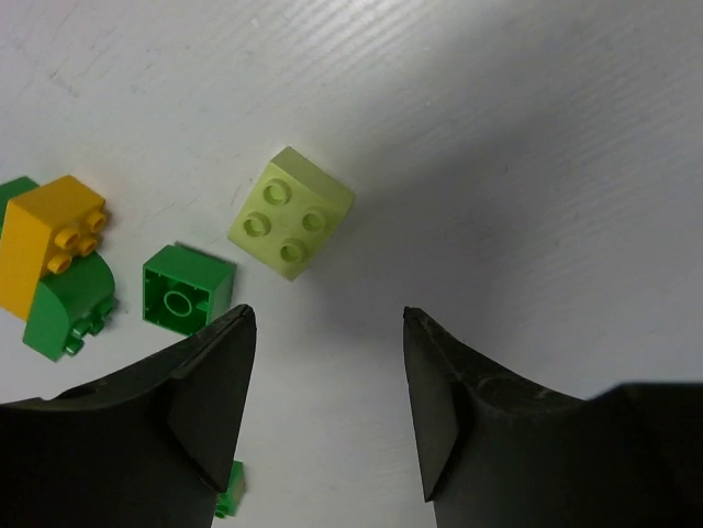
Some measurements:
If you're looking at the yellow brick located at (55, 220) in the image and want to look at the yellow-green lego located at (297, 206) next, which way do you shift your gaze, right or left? right
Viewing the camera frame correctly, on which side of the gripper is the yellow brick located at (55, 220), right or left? left
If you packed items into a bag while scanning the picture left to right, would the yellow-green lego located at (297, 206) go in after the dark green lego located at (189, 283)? yes
